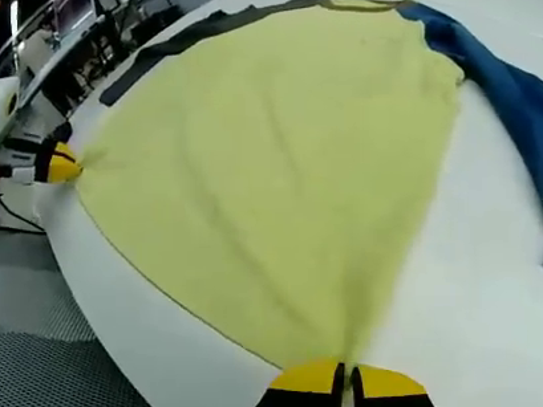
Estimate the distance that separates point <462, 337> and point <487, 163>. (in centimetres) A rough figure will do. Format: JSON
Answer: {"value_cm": 11}
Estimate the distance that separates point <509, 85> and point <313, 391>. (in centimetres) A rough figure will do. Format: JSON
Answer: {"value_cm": 24}
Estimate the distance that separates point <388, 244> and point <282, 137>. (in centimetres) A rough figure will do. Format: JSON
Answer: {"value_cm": 11}
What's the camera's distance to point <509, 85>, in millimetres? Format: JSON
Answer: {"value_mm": 148}
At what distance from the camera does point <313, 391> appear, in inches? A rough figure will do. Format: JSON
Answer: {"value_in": 3}
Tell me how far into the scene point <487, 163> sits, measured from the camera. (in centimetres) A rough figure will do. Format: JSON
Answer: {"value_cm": 14}
